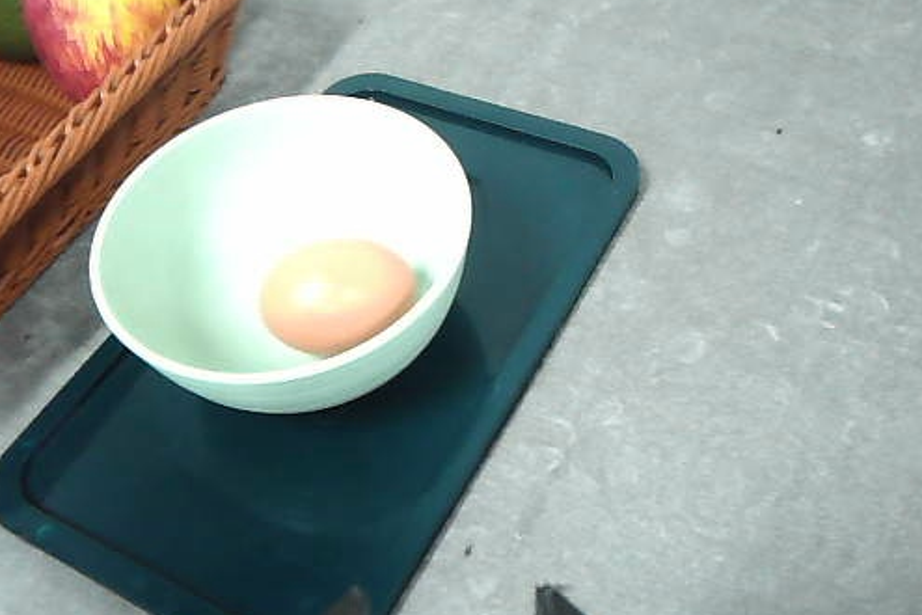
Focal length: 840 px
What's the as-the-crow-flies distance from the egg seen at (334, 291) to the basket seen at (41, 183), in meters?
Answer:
0.128 meters
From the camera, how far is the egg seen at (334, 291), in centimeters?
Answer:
29.9 centimeters
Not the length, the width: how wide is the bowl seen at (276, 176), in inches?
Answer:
5.1 inches
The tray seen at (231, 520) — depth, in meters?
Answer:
0.303 meters
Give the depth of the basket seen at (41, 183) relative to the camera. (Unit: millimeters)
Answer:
327 millimeters
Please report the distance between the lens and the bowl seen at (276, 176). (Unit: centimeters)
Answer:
33.8 centimeters
